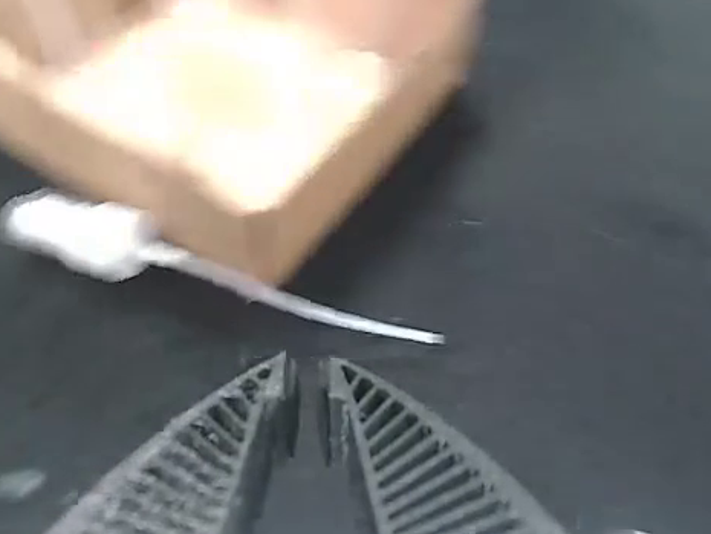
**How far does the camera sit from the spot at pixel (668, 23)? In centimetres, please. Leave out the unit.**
32.8

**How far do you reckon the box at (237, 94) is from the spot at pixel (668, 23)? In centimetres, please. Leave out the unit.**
20.6

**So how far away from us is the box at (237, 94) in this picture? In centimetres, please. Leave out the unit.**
29.5

